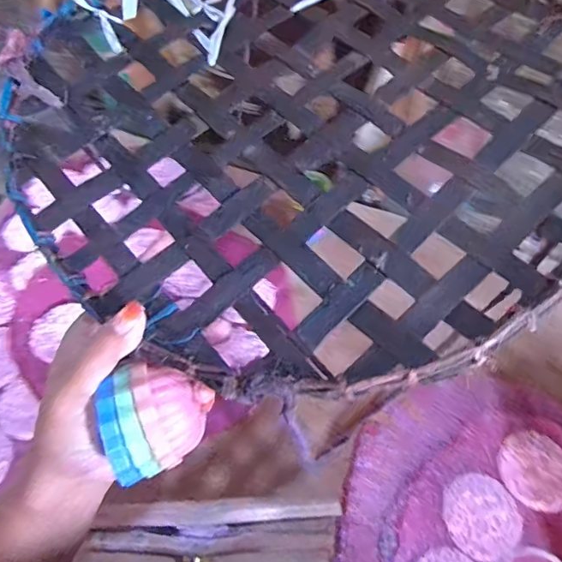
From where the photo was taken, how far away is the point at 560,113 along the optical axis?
27.6cm

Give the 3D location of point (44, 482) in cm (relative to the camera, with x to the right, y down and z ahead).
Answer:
(-12.5, 10.5, 27.9)

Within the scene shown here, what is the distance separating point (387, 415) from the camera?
0.597m

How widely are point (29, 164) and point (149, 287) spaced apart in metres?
0.117

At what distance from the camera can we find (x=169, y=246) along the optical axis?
281mm

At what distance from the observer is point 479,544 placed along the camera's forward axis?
1.740 ft

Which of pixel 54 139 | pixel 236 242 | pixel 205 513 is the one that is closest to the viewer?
pixel 236 242

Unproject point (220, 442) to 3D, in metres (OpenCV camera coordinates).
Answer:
(-0.068, 0.183, 0.590)

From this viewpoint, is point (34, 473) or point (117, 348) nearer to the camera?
point (117, 348)

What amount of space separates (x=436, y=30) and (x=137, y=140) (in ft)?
0.720

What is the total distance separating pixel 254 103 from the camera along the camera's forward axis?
1.039 ft

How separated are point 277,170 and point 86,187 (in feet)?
0.381

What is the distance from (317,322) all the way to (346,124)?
130 millimetres

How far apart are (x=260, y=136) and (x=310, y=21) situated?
11.2cm

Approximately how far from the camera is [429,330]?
0.764 ft

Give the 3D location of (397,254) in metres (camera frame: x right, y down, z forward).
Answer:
(0.061, -0.015, 0.255)

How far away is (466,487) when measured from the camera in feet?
1.831

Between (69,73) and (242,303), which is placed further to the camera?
(69,73)

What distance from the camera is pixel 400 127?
0.959 feet

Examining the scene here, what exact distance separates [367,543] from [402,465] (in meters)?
0.087

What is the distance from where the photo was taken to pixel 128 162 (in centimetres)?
31.1

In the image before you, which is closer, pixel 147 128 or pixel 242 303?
pixel 242 303

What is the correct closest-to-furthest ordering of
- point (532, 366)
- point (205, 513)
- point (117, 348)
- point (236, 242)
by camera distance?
point (117, 348), point (236, 242), point (205, 513), point (532, 366)
